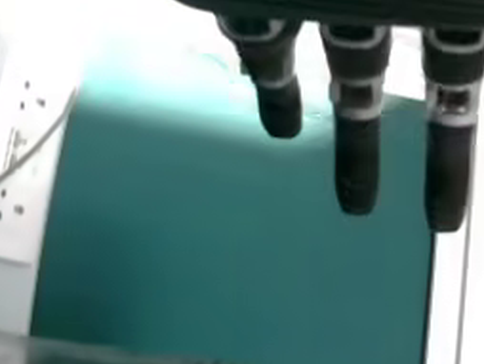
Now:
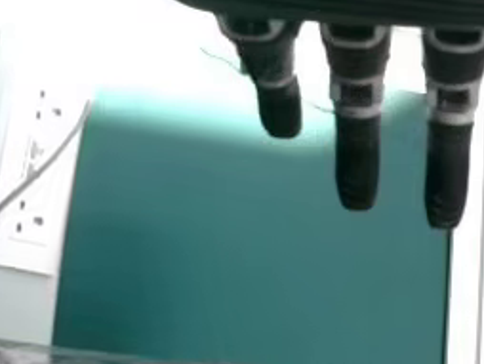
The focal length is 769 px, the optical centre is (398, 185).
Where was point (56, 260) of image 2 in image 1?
[35, 249]
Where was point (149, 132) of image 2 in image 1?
[133, 126]
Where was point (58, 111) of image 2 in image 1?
[42, 102]
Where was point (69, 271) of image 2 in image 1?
[48, 261]
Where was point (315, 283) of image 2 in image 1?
[295, 281]
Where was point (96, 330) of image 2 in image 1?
[72, 321]
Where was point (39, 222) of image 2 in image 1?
[19, 210]
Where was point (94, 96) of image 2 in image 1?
[80, 85]
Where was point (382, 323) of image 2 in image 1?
[361, 324]
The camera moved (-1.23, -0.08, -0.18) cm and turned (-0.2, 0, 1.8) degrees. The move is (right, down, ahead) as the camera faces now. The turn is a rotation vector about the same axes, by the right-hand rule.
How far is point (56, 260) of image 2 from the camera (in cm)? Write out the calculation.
Match in image 1: (35, 249)
Lens distortion: too large to triangulate
Depth by eye ≈ 43.0 cm
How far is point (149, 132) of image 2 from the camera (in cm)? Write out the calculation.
Match in image 1: (133, 126)
Lens distortion: too large to triangulate
Depth by eye ≈ 49.0 cm
